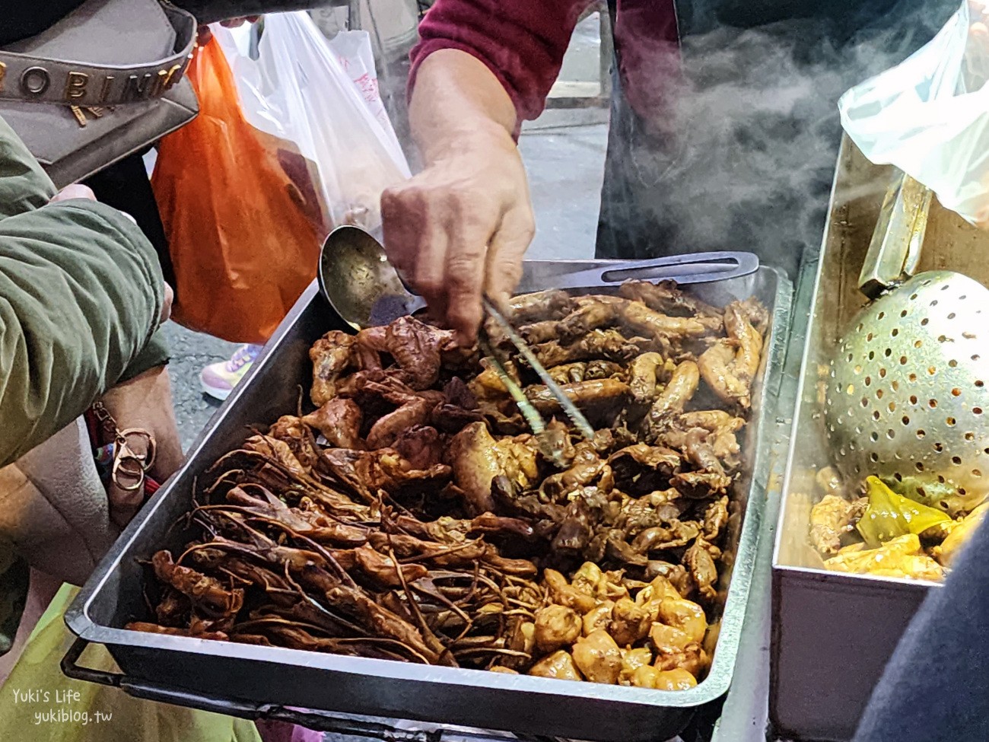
Tell me the distance from the camera to the purple sneaker at pixel 227,372.
(a) 83 centimetres
(b) 155 centimetres
-> b
Which one's nearer, the white plastic bag at pixel 322,111 or the metal tongs at pixel 521,396?
(a) the metal tongs
(b) the white plastic bag
-> a
Camera distance of the orange plastic bag at pixel 234,213?
(a) 237 centimetres
(b) 124 centimetres
(c) 456 centimetres
-> b
Could you check if the metal ladle at pixel 392,297 is closer to the camera than 190 centimetres?
(a) No
(b) Yes
-> b
Judging from the image, how far is the orange plastic bag at pixel 234,213 from the white plastic bag at pixel 322,111?
(a) 3 centimetres
(b) 6 centimetres
(c) 14 centimetres
(d) 30 centimetres
-> c
